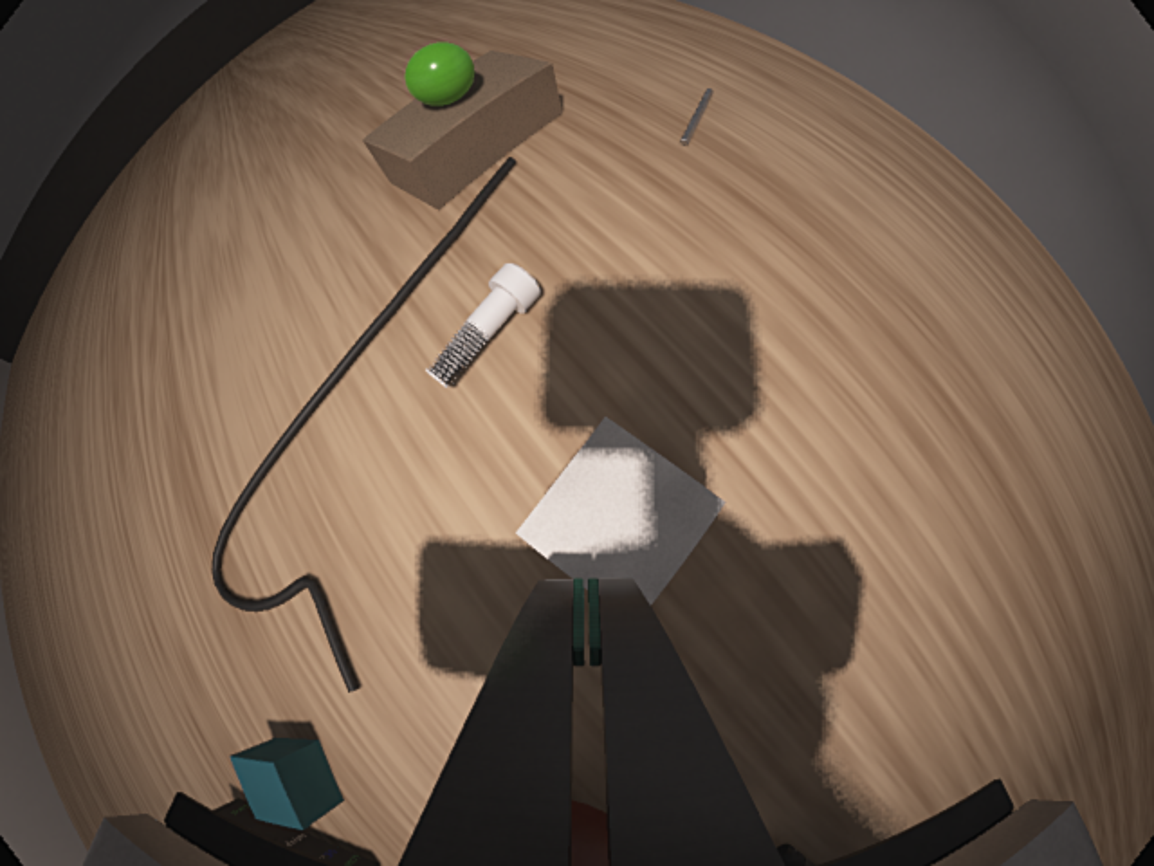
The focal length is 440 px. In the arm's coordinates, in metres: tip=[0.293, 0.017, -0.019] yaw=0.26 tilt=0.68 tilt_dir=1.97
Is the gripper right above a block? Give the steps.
Block: pixel (621, 513)
Spot straight below the gripper: (591, 582)
Gap right in the image ≈ 0.007 m
Gap up in the image ≈ 0.015 m
Image right, in the arm's axes = (cos(yaw), sin(yaw)) = (cos(0.26), sin(0.26)) = (0.966, 0.257)
Image up, in the arm's axes = (-sin(yaw), cos(yaw)) = (-0.257, 0.966)
Move = gap right * image right + gap up * image up = 0.007 * (0.966, 0.257) + 0.015 * (-0.257, 0.966) = (0.003, 0.016) m
Goal = tip + move = (0.293, 0.017) + (0.003, 0.016) = (0.296, 0.033) m
Distance to move = sqrt(0.003^2 + 0.016^2) = 0.016 m
Lined up (within 0.02 m)? 0.016 < 0.02, so yes
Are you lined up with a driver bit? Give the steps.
Driver bit: pixel (696, 118)
Spot straight below the gripper: (591, 582)
Gap right in the image ≈ 0.049 m
Gap up in the image ≈ 0.181 m
Image right, in the arm's axes = (cos(yaw), sin(yaw)) = (cos(0.26), sin(0.26)) = (0.966, 0.257)
Image up, in the arm's axes = (-sin(yaw), cos(yaw)) = (-0.257, 0.966)
Move = gap right * image right + gap up * image up = 0.049 * (0.966, 0.257) + 0.181 * (-0.257, 0.966) = (0.001, 0.187) m
Goal = tip + move = (0.293, 0.017) + (0.001, 0.187) = (0.294, 0.204) m
Distance to move = sqrt(0.001^2 + 0.187^2) = 0.187 m
Lined up (within 0.02 m)? 0.187 >= 0.02, so no
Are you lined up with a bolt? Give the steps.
Bolt: pixel (485, 320)
Spot straight below the gripper: (591, 582)
Gap right in the image ≈ -0.033 m
Gap up in the image ≈ 0.075 m
Image right, in the arm's axes = (cos(yaw), sin(yaw)) = (cos(0.26), sin(0.26)) = (0.966, 0.257)
Image up, in the arm's axes = (-sin(yaw), cos(yaw)) = (-0.257, 0.966)
Move = gap right * image right + gap up * image up = -0.033 * (0.966, 0.257) + 0.075 * (-0.257, 0.966) = (-0.051, 0.064) m
Goal = tip + move = (0.293, 0.017) + (-0.051, 0.064) = (0.242, 0.081) m
Distance to move = sqrt((-0.051)^2 + 0.064^2) = 0.082 m
Lined up (within 0.02 m)? 0.082 >= 0.02, so no
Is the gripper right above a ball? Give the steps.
Ball: pixel (439, 74)
Spot straight below the gripper: (591, 582)
Gap right in the image ≈ -0.049 m
Gap up in the image ≈ 0.165 m
Image right, in the arm's axes = (cos(yaw), sin(yaw)) = (cos(0.26), sin(0.26)) = (0.966, 0.257)
Image up, in the arm's axes = (-sin(yaw), cos(yaw)) = (-0.257, 0.966)
Move = gap right * image right + gap up * image up = -0.049 * (0.966, 0.257) + 0.165 * (-0.257, 0.966) = (-0.090, 0.147) m
Goal = tip + move = (0.293, 0.017) + (-0.090, 0.147) = (0.203, 0.164) m
Distance to move = sqrt((-0.090)^2 + 0.147^2) = 0.172 m
Lined up (within 0.02 m)? 0.172 >= 0.02, so no
